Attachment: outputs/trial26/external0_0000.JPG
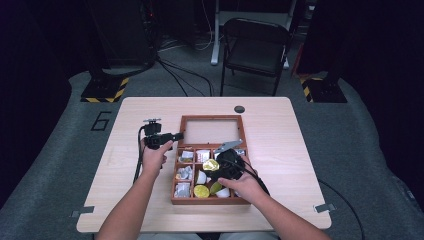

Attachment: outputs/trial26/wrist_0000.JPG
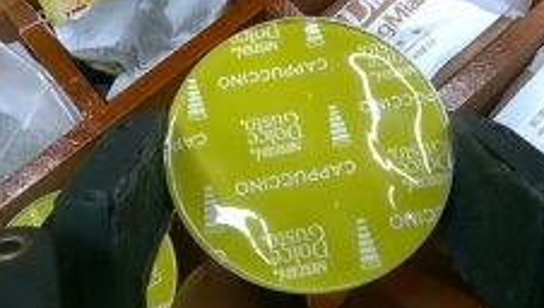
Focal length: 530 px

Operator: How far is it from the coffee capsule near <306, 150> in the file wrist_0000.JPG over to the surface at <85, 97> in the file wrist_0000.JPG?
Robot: about 9.6 cm
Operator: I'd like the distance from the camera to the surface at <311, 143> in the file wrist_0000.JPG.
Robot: about 8.6 cm
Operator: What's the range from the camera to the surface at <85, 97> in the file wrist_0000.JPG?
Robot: about 15.7 cm
